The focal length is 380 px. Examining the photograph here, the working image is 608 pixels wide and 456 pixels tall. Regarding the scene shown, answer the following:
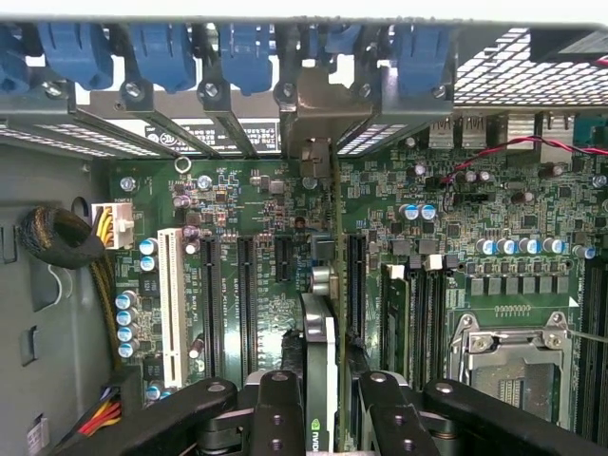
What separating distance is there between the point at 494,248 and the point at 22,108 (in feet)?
0.719

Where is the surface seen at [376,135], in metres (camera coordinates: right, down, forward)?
(0.027, -0.035, 0.135)

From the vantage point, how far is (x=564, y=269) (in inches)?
8.66

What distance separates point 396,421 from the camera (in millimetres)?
80

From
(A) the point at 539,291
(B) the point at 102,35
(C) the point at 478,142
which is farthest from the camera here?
(A) the point at 539,291

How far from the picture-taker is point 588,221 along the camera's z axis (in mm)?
220

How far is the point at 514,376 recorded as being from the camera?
8.77 inches

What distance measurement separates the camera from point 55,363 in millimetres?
167

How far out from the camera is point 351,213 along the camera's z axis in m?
0.212

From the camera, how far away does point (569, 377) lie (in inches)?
8.88

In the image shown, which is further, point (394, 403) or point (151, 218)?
point (151, 218)

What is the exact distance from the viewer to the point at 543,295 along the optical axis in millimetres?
221

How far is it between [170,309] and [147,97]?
0.431ft

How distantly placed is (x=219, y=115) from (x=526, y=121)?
157 millimetres

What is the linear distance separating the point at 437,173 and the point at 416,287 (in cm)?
6.6

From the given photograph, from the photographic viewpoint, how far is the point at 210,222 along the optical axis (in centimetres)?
20.8

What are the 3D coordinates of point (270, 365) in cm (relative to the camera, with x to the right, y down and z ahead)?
(-1.9, 7.7, 21.7)

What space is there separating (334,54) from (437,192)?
13.6 cm

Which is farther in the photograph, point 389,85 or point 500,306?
point 500,306

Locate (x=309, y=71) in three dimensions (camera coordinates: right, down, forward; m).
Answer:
(0.002, -0.043, 0.099)

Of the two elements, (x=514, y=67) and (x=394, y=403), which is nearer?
(x=394, y=403)

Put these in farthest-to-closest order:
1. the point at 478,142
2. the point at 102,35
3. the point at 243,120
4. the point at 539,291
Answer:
the point at 539,291
the point at 478,142
the point at 243,120
the point at 102,35

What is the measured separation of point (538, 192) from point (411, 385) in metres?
0.135
